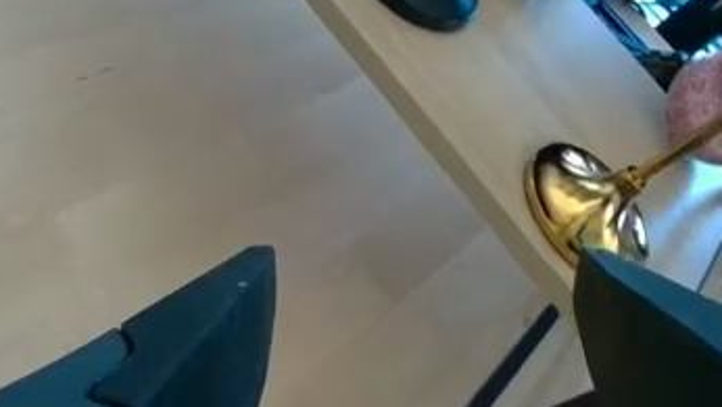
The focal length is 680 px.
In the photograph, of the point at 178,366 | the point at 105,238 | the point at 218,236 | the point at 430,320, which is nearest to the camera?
the point at 178,366

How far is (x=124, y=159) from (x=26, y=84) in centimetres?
6.4

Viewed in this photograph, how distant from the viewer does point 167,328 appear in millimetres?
75

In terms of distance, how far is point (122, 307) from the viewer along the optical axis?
1.067 ft

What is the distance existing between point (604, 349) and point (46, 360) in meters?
0.268

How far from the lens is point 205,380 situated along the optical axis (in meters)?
0.074

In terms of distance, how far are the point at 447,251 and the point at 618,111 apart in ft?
0.484

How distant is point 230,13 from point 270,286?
1.299 feet

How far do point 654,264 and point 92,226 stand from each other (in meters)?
0.268

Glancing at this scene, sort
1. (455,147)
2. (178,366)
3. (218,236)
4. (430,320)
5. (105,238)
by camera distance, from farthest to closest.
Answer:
1. (430,320)
2. (218,236)
3. (105,238)
4. (455,147)
5. (178,366)

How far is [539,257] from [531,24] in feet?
0.496

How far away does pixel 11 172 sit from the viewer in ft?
1.074

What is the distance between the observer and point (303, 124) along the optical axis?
445 mm

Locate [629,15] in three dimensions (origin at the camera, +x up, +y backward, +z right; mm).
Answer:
(225, -792, 321)

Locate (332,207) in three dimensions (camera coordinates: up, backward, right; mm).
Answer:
(-2, -422, -18)

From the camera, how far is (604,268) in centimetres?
9.6

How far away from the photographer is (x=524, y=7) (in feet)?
1.203

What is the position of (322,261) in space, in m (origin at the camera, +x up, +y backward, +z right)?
(-0.034, -0.399, -0.023)

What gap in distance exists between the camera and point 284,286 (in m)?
0.377

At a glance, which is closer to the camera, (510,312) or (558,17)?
(558,17)

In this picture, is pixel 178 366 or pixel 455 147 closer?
pixel 178 366

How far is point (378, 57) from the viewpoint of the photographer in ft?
0.915
